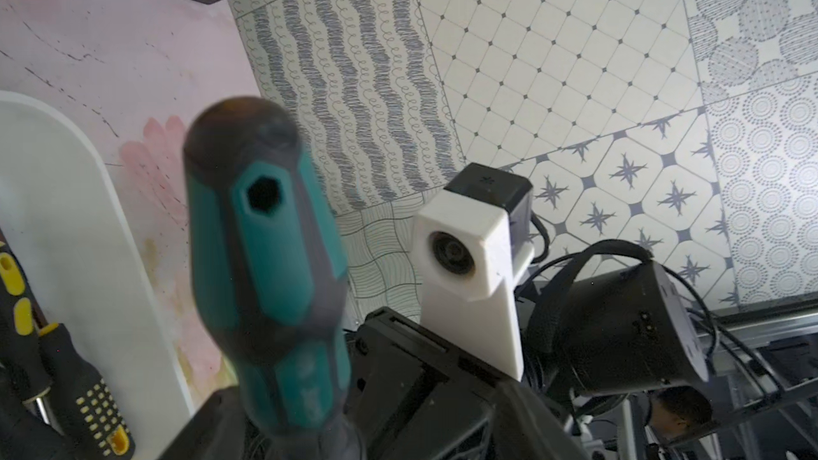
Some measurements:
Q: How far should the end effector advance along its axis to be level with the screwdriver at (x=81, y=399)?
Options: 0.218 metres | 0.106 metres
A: 0.106 metres
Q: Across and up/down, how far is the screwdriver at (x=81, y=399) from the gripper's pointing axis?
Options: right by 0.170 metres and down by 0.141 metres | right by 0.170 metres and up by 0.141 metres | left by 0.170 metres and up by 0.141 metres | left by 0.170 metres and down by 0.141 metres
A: left by 0.170 metres and down by 0.141 metres
